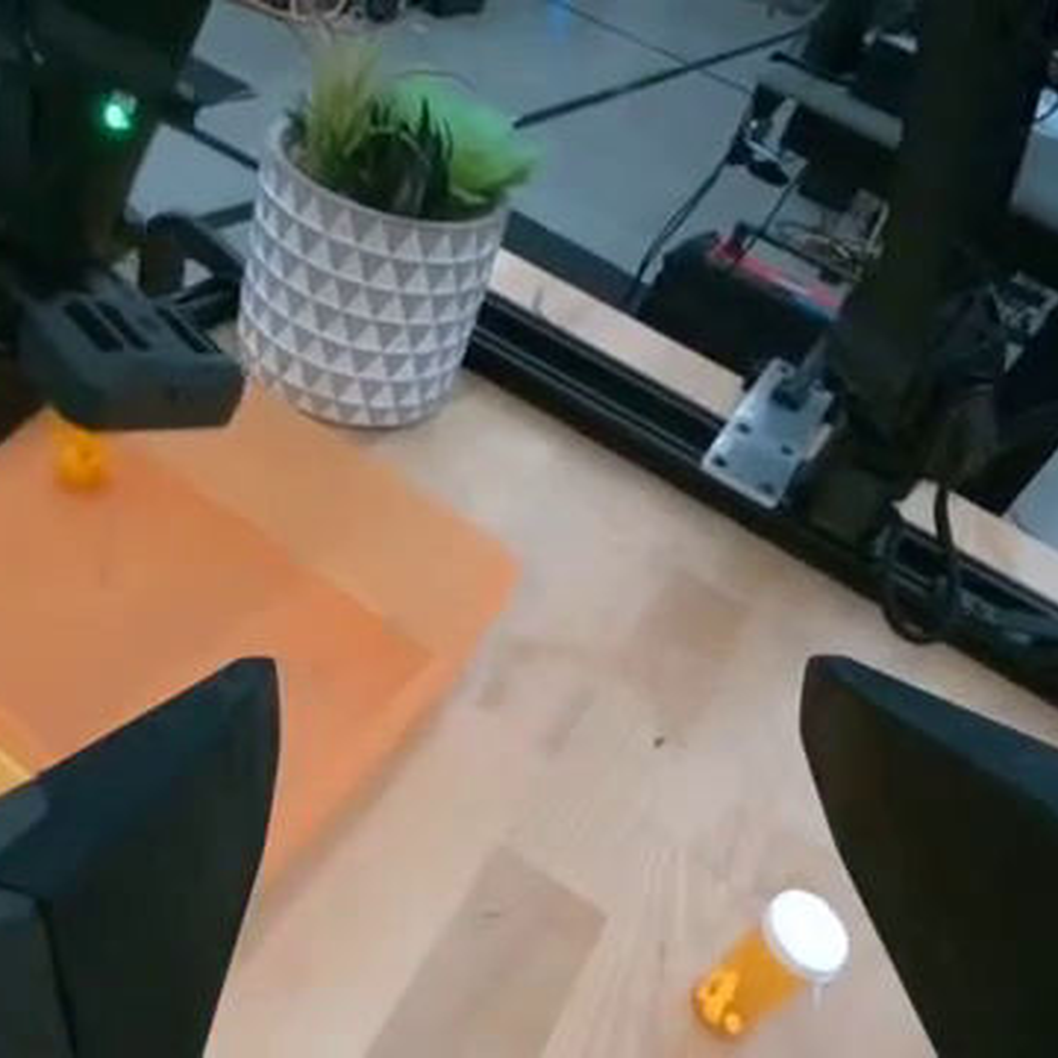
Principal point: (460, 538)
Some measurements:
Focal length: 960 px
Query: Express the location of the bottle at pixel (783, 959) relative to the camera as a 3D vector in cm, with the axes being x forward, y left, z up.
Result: [29.4, -10.1, -13.1]
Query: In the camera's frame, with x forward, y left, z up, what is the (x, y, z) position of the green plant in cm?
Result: [44.2, 2.6, 18.3]
